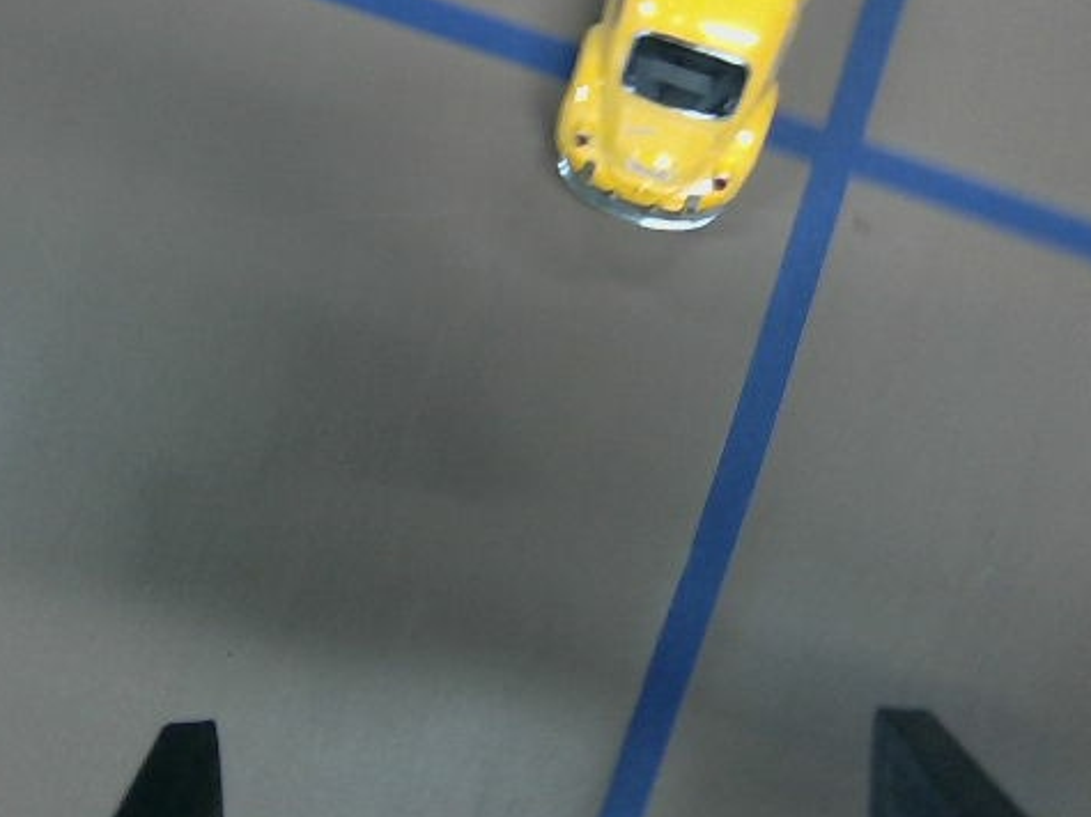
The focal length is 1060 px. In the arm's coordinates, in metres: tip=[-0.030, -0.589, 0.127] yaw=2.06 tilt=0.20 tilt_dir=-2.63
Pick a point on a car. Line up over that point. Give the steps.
Car: pixel (669, 102)
Where the gripper would land: (509, 621)
Error right in the picture: about 0.040 m
Error up in the picture: about 0.126 m
Picture right, in the arm's axes = (cos(yaw), sin(yaw)) = (cos(2.06), sin(2.06)) = (-0.470, 0.883)
Picture up, in the arm's axes = (-sin(yaw), cos(yaw)) = (-0.883, -0.470)
Move = error right * picture right + error up * picture up = 0.040 * (-0.470, 0.883) + 0.126 * (-0.883, -0.470) = (-0.130, -0.024) m
Target = tip + move = (-0.030, -0.589) + (-0.130, -0.024) = (-0.160, -0.613) m
Length of the move = sqrt((-0.130)^2 + (-0.024)^2) = 0.132 m
Lined up already (within 0.02 m)? 0.132 >= 0.02, so no
